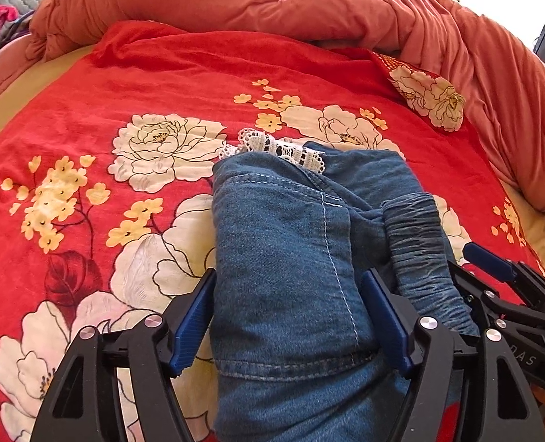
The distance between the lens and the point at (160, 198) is 16.8 centimeters.
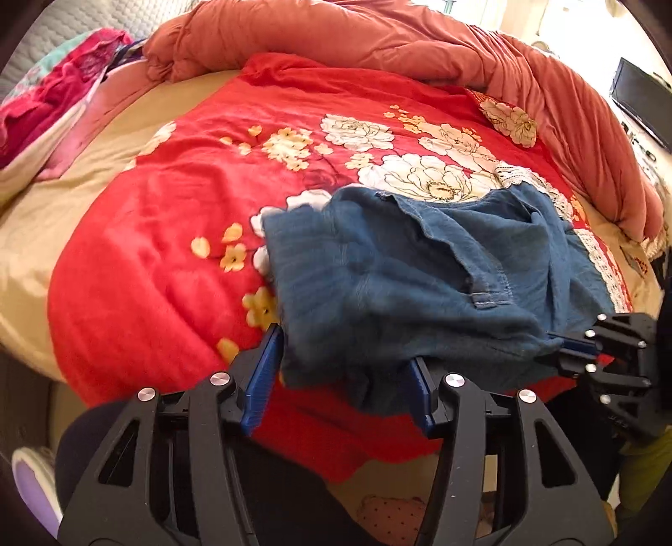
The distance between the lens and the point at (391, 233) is 15.5 centimeters.
